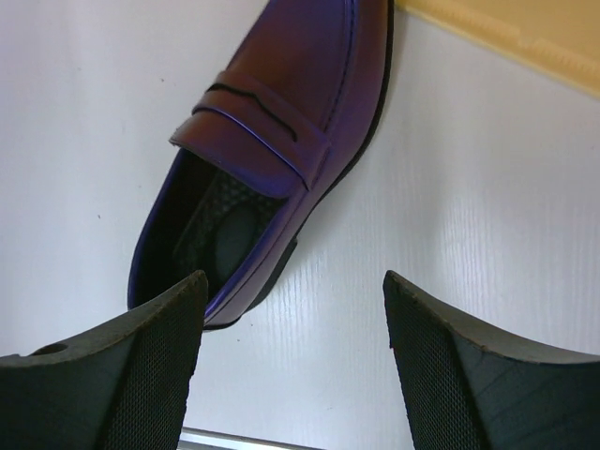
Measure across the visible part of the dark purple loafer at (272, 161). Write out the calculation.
Physical span ≈ 9.9 cm
Edge pixels: (194, 109), (324, 196)
Apparent span = √((324 − 194)² + (196 − 109)²) = 156 px
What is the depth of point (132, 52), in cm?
31.6
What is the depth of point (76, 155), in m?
0.349
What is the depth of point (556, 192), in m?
0.234
